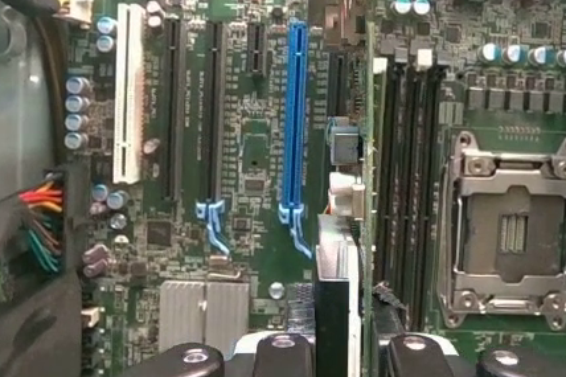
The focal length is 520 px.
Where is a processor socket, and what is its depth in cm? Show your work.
Position in the image: (515, 207)
Edges: (507, 314), (516, 153)
Size in the image = sqrt((516 - 507)**2 + (314 - 153)**2) = 161 px
Physical size ~ 8.4 cm
Distance from the camera = focal length * physical size / size in the image = 520 * 8.4 / 161 = 27.1 cm
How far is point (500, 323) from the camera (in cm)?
27.4
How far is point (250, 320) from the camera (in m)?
0.27
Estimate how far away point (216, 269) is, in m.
0.27
